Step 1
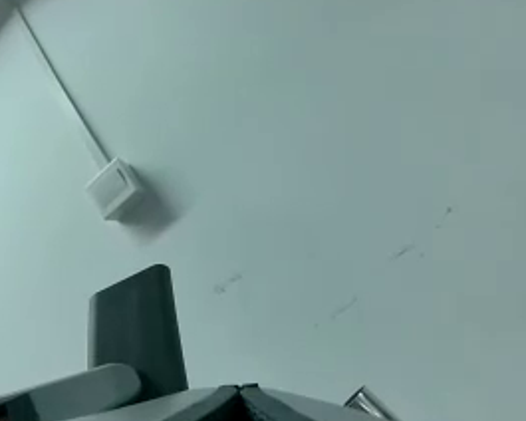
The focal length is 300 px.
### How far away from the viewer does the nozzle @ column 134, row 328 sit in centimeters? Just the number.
17.9

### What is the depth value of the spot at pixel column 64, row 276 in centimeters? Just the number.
56.1

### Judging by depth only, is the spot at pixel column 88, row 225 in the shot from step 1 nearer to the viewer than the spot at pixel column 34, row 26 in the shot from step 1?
yes

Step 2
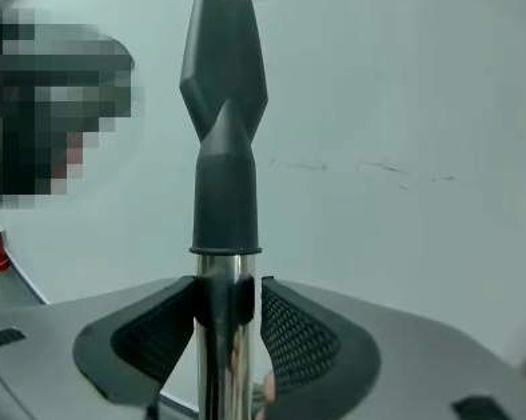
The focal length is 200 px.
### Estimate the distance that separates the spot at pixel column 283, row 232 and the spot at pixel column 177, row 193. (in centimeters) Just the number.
21.0

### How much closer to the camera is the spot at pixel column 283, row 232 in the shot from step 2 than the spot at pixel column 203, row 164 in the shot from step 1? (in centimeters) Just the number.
20.1

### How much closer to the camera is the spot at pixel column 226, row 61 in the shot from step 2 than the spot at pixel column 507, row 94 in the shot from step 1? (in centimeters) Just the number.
39.2

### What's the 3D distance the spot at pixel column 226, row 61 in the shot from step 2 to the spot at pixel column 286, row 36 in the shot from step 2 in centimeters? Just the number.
27.1

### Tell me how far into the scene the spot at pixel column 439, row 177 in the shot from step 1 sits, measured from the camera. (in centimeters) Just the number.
48.6

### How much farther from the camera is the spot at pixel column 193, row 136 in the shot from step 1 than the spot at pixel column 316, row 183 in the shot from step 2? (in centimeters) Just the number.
24.0

